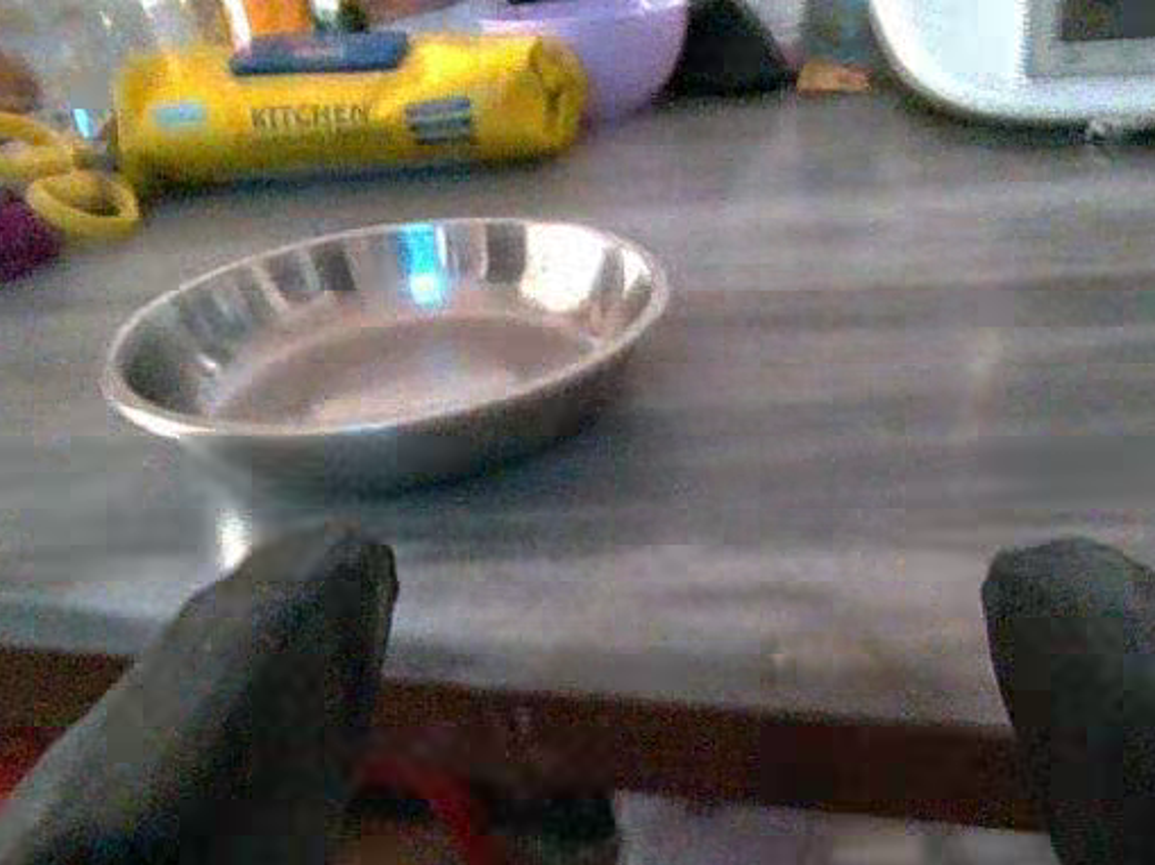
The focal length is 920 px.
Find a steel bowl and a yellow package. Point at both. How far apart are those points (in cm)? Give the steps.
Steel bowl: pixel (391, 341), depth: about 29.5 cm
Yellow package: pixel (332, 103), depth: about 47.2 cm
Gap across the image: about 17.6 cm
Depth gap = 47.2 - 29.5 = 17.7 cm
Total distance = sqrt(gap across the image^2 + depth gap^2) = sqrt(17.6^2 + 17.7^2) = 25.0 cm
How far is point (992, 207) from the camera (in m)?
0.38
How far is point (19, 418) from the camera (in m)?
0.30
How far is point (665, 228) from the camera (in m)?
0.41
